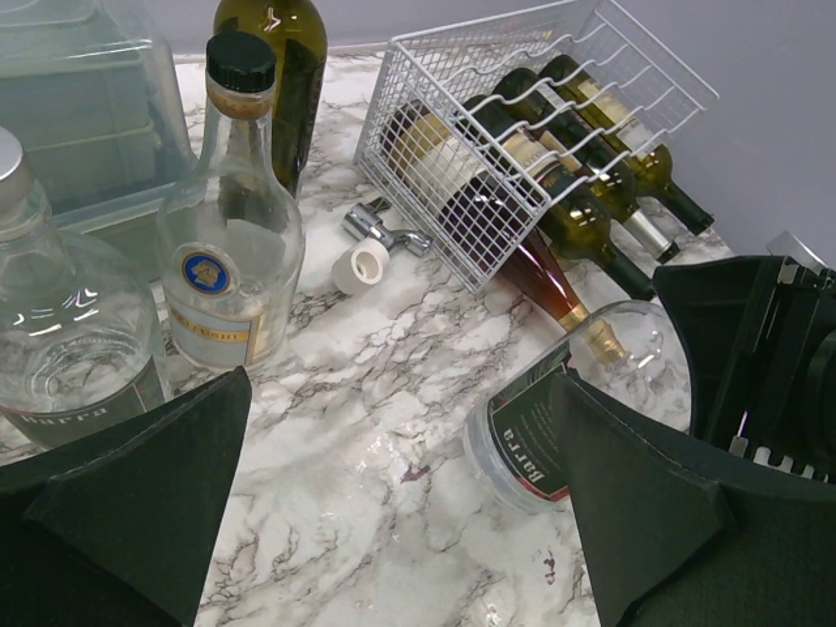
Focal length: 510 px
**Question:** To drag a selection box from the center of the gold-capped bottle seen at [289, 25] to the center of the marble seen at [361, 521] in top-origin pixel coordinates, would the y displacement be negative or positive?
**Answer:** positive

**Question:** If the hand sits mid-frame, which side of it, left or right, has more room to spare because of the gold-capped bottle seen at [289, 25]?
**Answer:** right

